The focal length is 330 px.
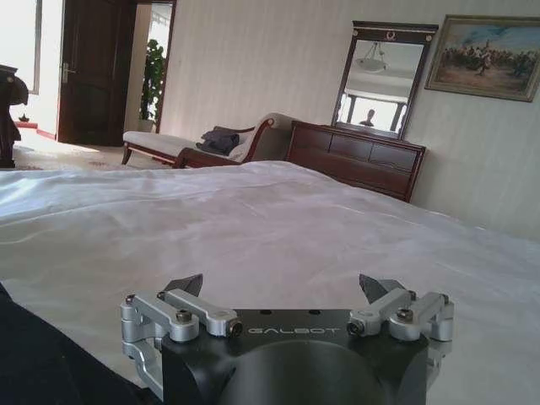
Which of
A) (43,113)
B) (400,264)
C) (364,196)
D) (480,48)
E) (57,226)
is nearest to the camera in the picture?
(57,226)

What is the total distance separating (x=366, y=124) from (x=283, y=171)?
2.192 metres

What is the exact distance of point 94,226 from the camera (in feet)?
1.405

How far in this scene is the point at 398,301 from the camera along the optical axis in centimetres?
14.5

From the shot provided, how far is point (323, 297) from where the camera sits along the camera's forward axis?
38.4 centimetres

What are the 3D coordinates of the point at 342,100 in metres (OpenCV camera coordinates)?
(0.745, -1.031, 3.241)

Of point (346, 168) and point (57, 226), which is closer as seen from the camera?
point (57, 226)

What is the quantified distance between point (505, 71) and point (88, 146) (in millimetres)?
4623

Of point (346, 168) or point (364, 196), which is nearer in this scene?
point (364, 196)

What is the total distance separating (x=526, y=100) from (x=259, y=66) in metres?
2.505

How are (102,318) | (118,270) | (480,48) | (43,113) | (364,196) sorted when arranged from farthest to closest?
(43,113) → (480,48) → (364,196) → (118,270) → (102,318)

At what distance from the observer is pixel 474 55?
2.723m

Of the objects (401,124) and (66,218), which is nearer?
(66,218)

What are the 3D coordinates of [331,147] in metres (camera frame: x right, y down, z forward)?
(0.569, -0.512, 2.903)

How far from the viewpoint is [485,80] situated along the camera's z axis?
2713 millimetres

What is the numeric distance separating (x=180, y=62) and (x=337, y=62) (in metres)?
2.050

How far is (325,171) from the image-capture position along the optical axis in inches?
116.06

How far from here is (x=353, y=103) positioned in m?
3.198

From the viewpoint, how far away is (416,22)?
2.907m

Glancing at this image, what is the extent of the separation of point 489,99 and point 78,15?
179.14 inches

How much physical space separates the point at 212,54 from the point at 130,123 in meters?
1.845

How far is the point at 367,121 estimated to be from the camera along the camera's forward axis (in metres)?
3.165

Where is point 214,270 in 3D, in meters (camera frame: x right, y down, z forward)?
(-0.062, 0.078, 0.395)
